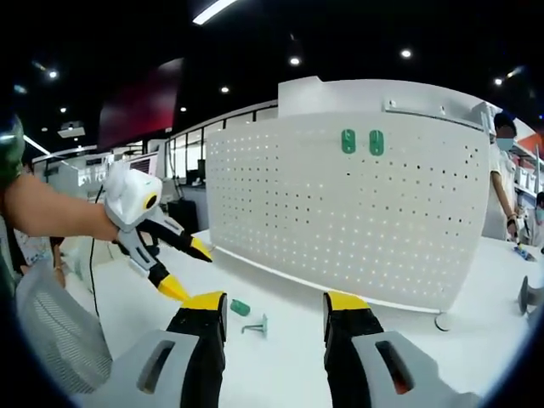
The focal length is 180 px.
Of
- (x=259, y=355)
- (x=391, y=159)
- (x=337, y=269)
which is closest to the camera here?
(x=259, y=355)

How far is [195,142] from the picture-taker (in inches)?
194.55

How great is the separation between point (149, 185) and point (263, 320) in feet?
0.870

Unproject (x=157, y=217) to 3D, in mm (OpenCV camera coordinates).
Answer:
(-178, 10, 232)

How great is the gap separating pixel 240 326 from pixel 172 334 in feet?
0.860

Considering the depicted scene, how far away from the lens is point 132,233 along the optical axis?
0.593 ft

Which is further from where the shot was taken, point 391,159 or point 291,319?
point 291,319

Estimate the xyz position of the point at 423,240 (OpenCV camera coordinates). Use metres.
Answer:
(0.264, 0.054, 0.235)

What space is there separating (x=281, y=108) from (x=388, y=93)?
1.774 m

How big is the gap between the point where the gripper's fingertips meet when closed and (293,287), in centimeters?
28.4

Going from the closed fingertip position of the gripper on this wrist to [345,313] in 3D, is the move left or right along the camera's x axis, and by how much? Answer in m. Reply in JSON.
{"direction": "right", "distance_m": 0.023}

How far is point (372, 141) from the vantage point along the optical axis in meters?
0.260

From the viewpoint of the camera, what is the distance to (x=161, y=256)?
0.482 meters

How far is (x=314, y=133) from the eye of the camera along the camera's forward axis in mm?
317

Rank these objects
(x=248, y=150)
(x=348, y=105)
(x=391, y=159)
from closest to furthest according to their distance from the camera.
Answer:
(x=391, y=159) < (x=248, y=150) < (x=348, y=105)

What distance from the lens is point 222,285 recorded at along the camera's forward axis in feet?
1.252

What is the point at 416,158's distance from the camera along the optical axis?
0.222 meters

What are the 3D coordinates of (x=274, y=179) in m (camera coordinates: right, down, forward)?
(-0.002, -0.067, 0.390)

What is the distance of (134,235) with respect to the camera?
0.600ft

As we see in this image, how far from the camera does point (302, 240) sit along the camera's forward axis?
380 mm

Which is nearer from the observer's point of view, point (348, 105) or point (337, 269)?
point (337, 269)

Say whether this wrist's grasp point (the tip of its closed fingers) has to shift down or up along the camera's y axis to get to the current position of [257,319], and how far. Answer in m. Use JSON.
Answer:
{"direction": "down", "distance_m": 0.144}

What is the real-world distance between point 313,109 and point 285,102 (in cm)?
49.7

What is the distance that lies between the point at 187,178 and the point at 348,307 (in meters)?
3.094

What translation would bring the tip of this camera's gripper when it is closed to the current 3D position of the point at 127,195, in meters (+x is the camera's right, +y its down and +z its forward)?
(-0.185, -0.074, 0.031)

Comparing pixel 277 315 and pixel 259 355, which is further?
pixel 277 315

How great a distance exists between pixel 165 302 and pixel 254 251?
265mm
